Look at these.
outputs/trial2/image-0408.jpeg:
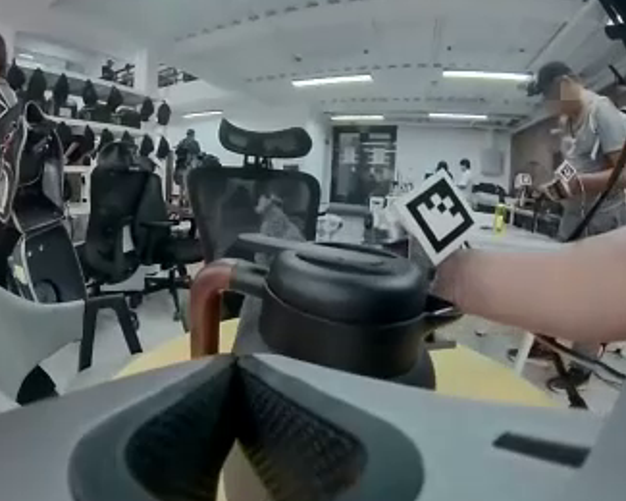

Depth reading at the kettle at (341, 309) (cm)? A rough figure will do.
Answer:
I'd say 14cm.
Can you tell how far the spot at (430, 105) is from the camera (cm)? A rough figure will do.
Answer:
Its depth is about 478cm.
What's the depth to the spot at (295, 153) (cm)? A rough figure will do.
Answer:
102cm, roughly.
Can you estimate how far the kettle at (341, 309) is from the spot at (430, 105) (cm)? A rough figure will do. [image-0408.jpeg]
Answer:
Somewhere around 569cm.
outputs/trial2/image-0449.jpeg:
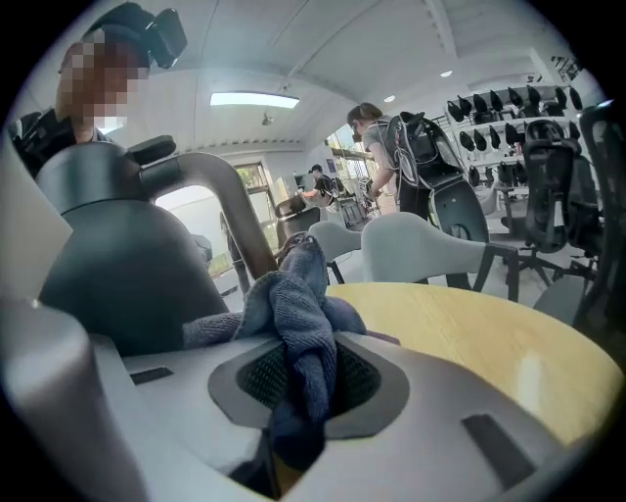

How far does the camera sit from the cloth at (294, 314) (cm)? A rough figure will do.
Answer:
Looks like 8cm.
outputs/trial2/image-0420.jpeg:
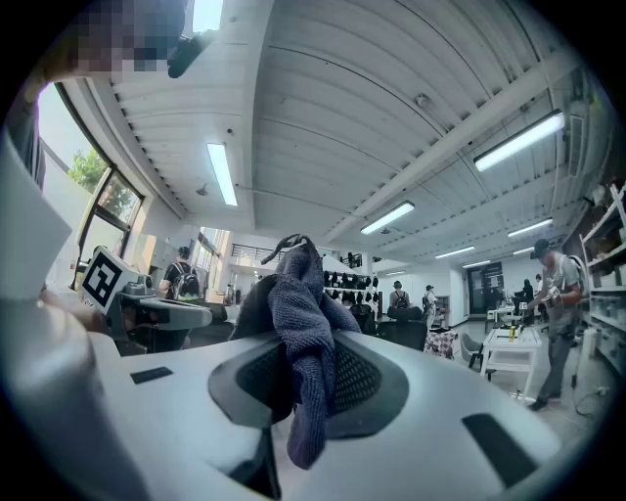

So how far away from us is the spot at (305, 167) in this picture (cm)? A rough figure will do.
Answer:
Roughly 185cm.
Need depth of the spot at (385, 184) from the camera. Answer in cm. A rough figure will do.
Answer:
Looks like 199cm.
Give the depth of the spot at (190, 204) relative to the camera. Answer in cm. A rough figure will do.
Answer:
Roughly 268cm.
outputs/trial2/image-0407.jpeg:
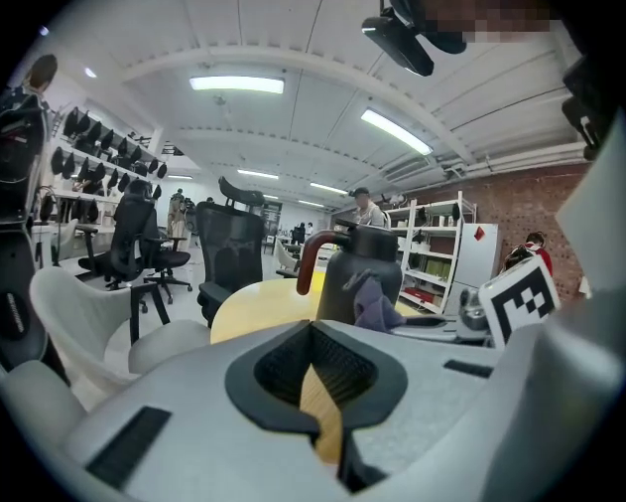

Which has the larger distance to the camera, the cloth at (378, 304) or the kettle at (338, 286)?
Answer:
The kettle is further.
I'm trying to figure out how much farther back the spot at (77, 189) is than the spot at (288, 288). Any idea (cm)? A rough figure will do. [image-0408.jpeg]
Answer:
About 184cm.
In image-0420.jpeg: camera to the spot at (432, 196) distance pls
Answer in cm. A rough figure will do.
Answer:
Looks like 203cm.
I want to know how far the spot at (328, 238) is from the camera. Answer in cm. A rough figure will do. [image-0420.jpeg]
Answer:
It's about 384cm away.
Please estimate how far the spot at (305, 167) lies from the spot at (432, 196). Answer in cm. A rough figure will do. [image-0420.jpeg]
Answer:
218cm
